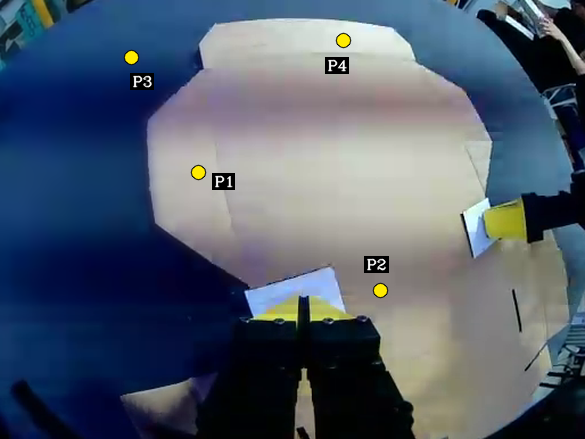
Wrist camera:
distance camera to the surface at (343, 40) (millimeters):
152
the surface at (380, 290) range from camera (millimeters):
116
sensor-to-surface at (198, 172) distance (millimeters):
113
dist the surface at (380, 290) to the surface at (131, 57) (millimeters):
242
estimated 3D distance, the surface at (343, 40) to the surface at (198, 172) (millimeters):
155
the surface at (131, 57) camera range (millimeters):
126
